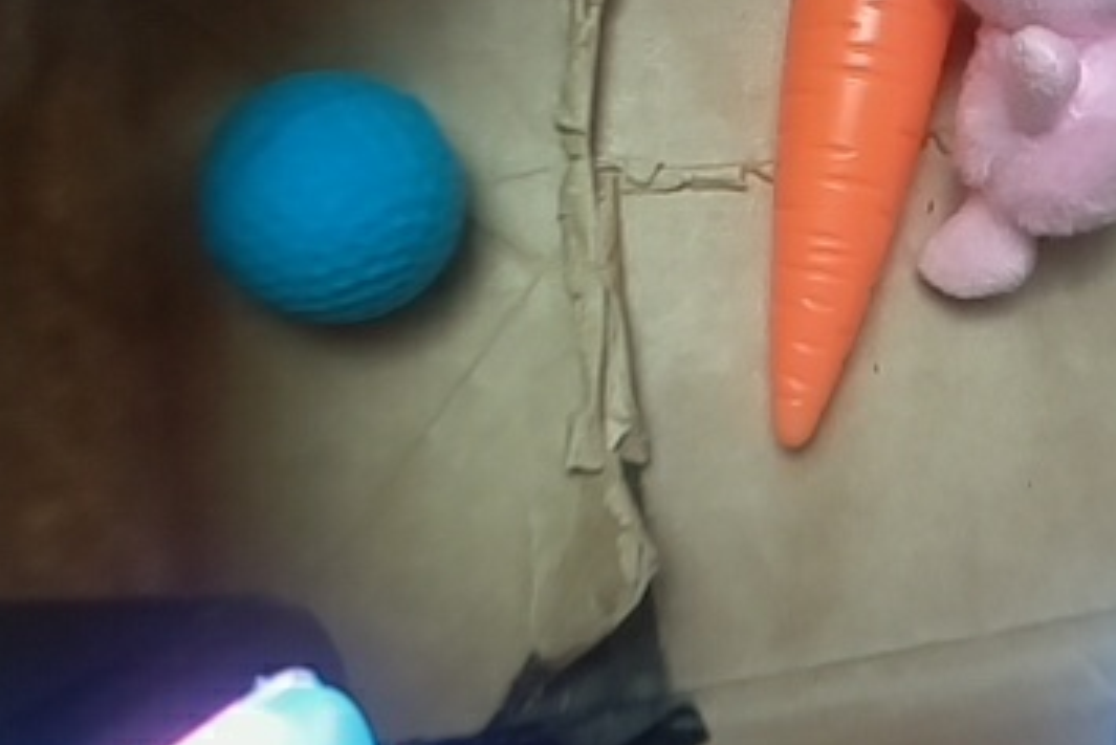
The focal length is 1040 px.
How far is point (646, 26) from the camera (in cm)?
19.3
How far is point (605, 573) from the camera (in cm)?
16.7
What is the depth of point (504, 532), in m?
0.184
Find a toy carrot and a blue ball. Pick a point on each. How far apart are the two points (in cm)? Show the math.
Toy carrot: at (847, 133), depth ≈ 17.4 cm
Blue ball: at (331, 193), depth ≈ 15.6 cm
Gap in the image plane ≈ 8.1 cm
Depth gap = 17.4 - 15.6 = 1.8 cm
Total distance = √(gap in the image plane² + depth gap²) = √(8.1² + 1.8²) = 8.3 cm
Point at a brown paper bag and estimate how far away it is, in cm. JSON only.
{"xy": [1020, 479], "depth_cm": 19.0}
